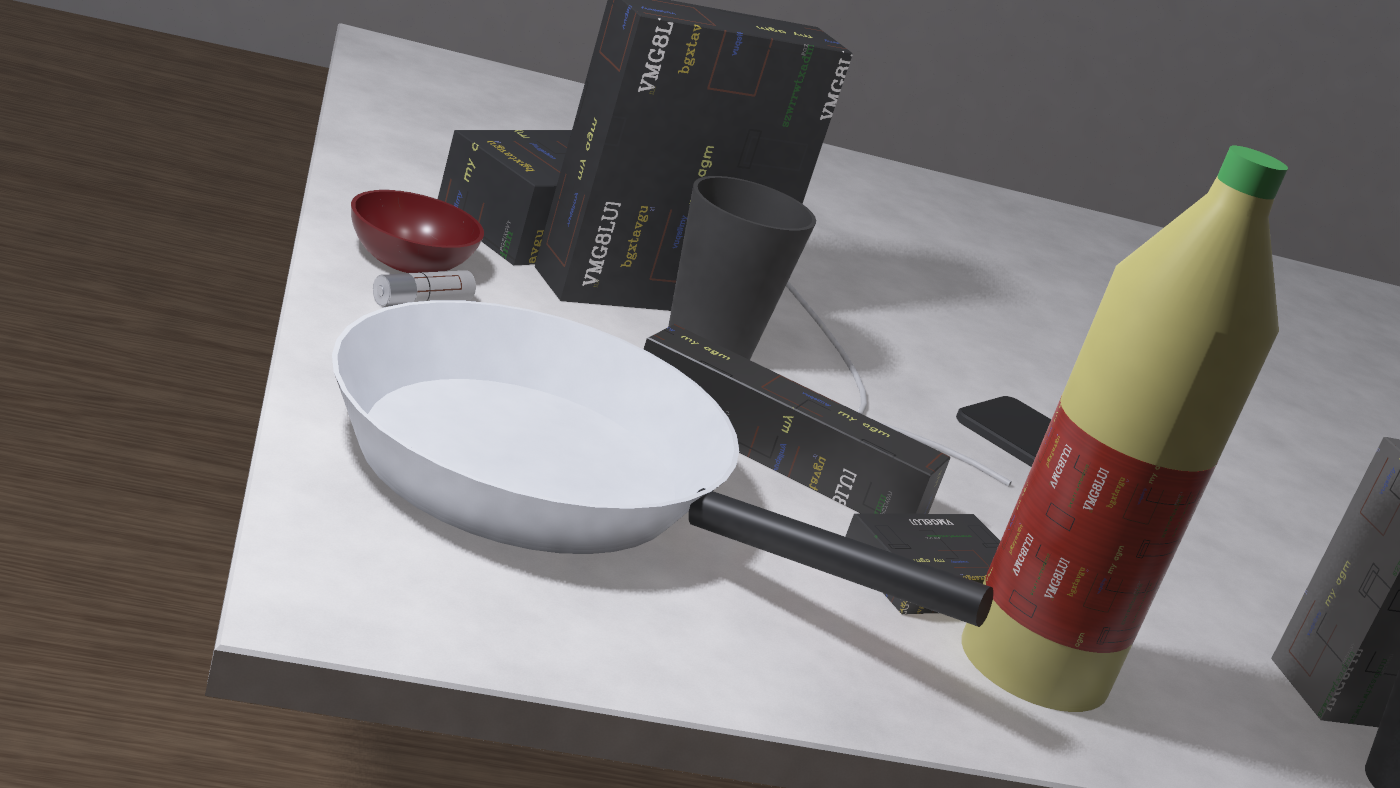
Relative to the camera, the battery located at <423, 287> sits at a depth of 121 cm.
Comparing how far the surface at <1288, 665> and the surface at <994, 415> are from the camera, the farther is the surface at <994, 415>.
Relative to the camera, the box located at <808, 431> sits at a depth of 113 cm.
